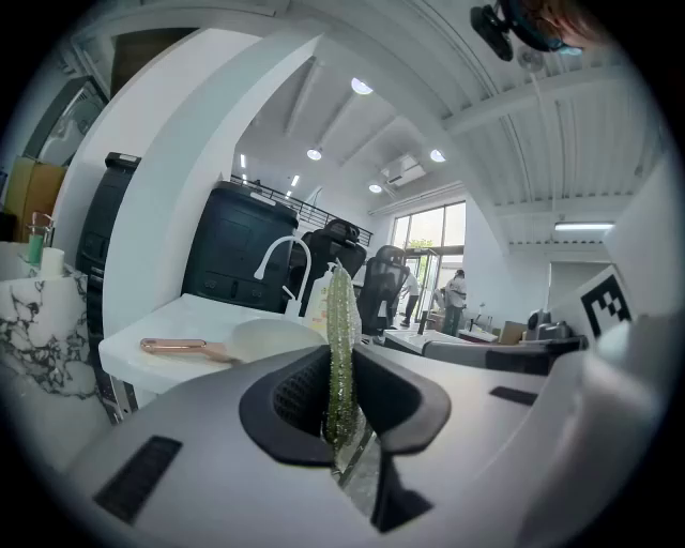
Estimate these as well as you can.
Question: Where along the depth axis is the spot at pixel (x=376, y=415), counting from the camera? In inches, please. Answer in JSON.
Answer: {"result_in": 2.9}

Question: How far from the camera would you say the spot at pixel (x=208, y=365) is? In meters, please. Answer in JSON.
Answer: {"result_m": 0.250}

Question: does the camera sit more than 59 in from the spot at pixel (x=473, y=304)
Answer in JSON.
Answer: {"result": true}

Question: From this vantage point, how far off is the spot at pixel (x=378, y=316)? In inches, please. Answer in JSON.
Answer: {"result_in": 56.6}

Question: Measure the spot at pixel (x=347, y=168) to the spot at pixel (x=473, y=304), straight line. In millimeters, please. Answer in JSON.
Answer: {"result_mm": 6258}

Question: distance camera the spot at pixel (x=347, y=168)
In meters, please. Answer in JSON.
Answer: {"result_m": 5.725}

